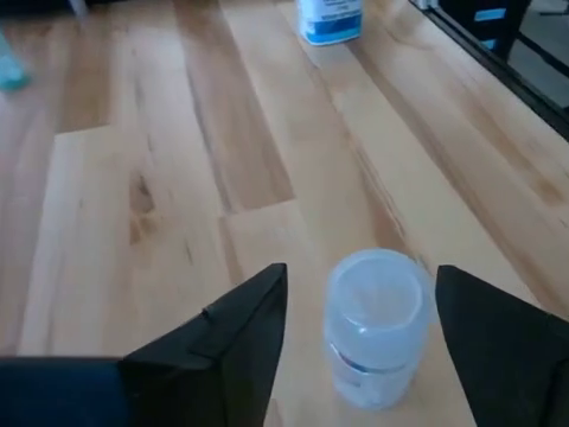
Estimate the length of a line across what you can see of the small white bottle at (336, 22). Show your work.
Real size ≈ 5.3 cm
Opposite edges: (298, 22), (360, 22)
Size in pixels = 360 − 298 = 62 px
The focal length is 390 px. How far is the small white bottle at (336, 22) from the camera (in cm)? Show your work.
Depth = focal length × real size ÷ size in pixels = 390 × 5.3 ÷ 62 = 33.3 cm
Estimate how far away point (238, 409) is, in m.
0.067
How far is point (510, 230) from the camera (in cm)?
20.2
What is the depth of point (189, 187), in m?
0.218
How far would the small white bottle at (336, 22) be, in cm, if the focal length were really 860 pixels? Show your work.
Depth = focal length × real size ÷ size in pixels = 860 × 5.3 ÷ 62 = 73.5 cm
